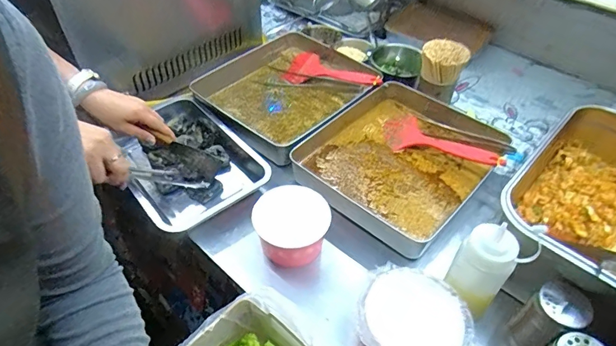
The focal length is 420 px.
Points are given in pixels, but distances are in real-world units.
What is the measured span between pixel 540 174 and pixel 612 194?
10.8 cm

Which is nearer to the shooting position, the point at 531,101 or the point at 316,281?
the point at 316,281

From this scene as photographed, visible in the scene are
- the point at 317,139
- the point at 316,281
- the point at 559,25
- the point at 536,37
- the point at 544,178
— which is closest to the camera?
the point at 316,281

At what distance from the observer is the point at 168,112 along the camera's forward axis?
88.9 centimetres

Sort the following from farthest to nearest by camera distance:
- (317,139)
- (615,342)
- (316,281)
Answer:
(317,139)
(316,281)
(615,342)

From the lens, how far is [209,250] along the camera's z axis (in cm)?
67.9

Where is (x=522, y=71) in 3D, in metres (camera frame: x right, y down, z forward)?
(0.570, -0.268, 1.103)

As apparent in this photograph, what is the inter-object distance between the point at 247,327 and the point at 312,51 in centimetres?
69.5

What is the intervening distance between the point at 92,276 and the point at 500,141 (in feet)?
2.298

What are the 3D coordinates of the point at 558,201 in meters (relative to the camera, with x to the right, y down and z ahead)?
(0.417, 0.048, 0.691)

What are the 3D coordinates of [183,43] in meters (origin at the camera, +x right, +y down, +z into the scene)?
(-0.375, -0.391, 1.258)

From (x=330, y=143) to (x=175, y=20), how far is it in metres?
0.713

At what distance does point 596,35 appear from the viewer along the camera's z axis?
0.909 metres

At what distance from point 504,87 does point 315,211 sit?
27.61 inches

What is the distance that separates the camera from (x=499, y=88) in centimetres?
105.3

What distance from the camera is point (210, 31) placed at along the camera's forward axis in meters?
1.230

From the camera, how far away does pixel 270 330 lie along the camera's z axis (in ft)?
1.940

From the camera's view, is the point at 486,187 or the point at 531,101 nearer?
the point at 486,187

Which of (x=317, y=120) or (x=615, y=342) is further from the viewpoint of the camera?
(x=317, y=120)

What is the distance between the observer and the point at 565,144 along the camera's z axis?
2.528 feet

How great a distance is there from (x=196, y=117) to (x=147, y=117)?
5.72 inches

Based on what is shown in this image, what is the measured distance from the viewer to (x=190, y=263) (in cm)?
80.0

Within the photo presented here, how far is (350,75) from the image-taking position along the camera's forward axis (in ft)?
3.077
